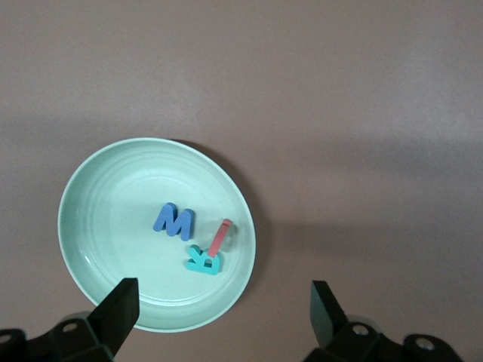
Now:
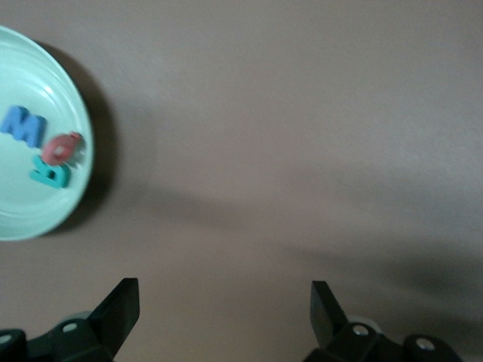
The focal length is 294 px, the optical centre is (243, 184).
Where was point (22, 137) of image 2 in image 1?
[176, 233]
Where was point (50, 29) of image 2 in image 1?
[188, 126]
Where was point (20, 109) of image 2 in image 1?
[171, 206]
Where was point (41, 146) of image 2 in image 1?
[193, 237]
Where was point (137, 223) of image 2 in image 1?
[294, 293]
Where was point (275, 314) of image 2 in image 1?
out of view
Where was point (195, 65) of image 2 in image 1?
[338, 134]
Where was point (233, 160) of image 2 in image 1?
[386, 218]
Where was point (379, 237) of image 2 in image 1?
out of view
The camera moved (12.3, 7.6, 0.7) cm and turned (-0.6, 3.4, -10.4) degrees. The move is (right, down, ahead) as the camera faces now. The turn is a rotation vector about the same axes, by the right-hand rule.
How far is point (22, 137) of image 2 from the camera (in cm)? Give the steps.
Same point in image 1: (176, 233)
Lens distortion: small
With the camera's turn undone = (176, 233) rotated by (0.6, -3.4, 10.4) degrees = (150, 216)
Shift in x = 150 − 22 = 128 px
Pixels from centre = 150 − 243 = -93 px
Depth = (focal length × move right − pixels from centre × move ahead) / shift = (294 × 12.3 − (-93) × 0.7) / 128 = (3616.2 − (-65.1)) / 128 = 3681.3 / 128 = 28.8 cm
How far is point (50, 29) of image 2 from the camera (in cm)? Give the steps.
Same point in image 1: (188, 126)
Lens distortion: small
With the camera's turn undone = (188, 126) rotated by (0.6, -3.4, 10.4) degrees = (182, 111)
Shift in x = 182 − 50 = 132 px
Pixels from centre = 182 − 243 = -61 px
Depth = (focal length × move right − pixels from centre × move ahead) / shift = (294 × 12.3 − (-61) × 0.7) / 132 = (3616.2 − (-42.7)) / 132 = 3658.9 / 132 = 27.7 cm
